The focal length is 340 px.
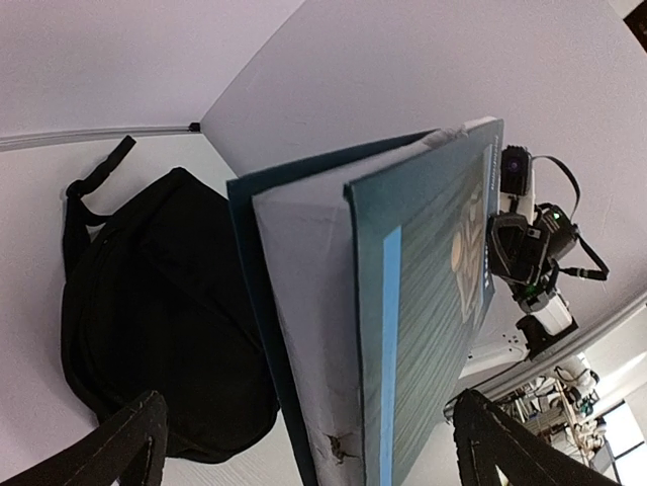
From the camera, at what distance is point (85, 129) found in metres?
0.54

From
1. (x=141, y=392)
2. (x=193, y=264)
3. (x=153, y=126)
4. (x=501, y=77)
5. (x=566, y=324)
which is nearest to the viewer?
(x=141, y=392)

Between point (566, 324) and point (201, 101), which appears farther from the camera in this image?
point (201, 101)

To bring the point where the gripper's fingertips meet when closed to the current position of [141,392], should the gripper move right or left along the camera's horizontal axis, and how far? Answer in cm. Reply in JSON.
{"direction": "left", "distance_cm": 16.5}

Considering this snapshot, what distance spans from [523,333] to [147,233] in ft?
2.27

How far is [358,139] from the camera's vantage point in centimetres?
74.3

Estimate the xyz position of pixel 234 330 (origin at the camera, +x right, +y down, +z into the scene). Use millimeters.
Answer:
(-109, 126, 445)

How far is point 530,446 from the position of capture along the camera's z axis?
5.8cm

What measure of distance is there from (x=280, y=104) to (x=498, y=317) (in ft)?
2.28

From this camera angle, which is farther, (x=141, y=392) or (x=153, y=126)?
(x=153, y=126)

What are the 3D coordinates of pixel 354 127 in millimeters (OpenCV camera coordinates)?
(88, -244, 739)

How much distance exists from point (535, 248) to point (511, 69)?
0.48m

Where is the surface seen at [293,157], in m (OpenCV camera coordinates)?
(-0.051, -0.189, 0.810)

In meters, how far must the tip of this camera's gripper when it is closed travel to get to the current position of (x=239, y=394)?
0.35

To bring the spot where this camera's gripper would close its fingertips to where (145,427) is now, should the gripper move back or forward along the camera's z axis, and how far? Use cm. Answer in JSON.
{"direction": "back", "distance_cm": 1.8}

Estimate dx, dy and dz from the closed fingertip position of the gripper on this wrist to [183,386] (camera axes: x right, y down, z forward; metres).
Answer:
(-0.140, 0.107, 0.232)

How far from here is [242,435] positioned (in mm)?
350

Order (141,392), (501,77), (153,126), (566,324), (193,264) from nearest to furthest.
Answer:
1. (141,392)
2. (193,264)
3. (566,324)
4. (501,77)
5. (153,126)

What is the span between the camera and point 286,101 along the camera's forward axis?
780 millimetres

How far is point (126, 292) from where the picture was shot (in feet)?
1.10

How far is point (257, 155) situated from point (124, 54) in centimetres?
42.6

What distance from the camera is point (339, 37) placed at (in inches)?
27.40

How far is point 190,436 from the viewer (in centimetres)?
28.7

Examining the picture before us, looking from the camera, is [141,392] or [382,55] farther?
[382,55]

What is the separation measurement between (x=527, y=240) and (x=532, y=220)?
0.04 m

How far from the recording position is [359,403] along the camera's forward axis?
0.08 m

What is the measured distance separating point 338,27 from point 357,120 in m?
0.23
